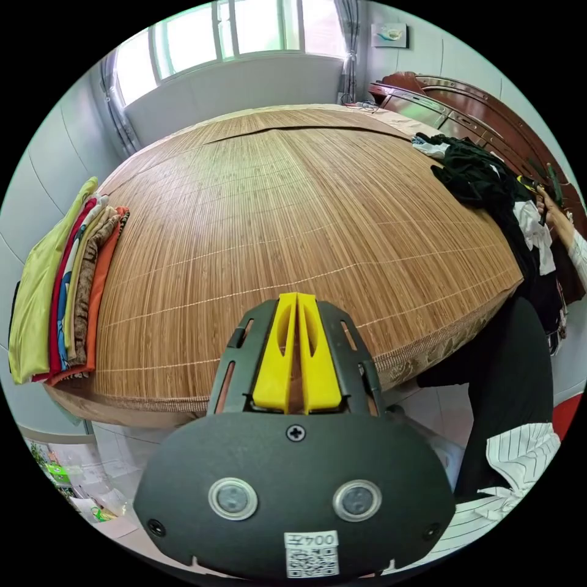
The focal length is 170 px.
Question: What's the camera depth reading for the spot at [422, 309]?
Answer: Depth: 291 mm.

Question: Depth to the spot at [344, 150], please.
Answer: About 597 mm from the camera.

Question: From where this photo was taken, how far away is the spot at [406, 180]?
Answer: That's 500 mm.

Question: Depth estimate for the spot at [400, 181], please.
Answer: Approximately 492 mm.

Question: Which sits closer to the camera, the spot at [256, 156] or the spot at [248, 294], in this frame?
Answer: That would be the spot at [248, 294].

